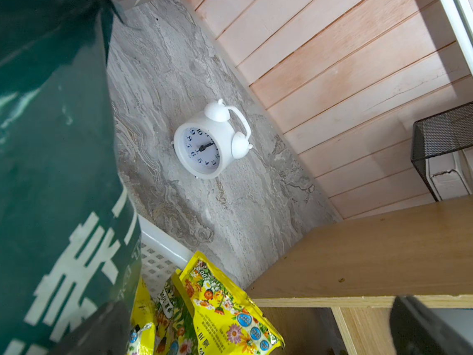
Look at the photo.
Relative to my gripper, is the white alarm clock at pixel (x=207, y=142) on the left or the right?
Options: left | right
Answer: left
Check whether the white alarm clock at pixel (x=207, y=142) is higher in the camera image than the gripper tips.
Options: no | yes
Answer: yes
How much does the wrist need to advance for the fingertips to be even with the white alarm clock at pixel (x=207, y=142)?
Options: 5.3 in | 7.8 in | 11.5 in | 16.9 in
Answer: 11.5 in
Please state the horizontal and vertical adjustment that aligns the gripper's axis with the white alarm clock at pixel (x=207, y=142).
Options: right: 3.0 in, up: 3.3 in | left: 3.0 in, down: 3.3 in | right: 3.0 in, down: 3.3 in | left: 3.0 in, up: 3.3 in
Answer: left: 3.0 in, down: 3.3 in
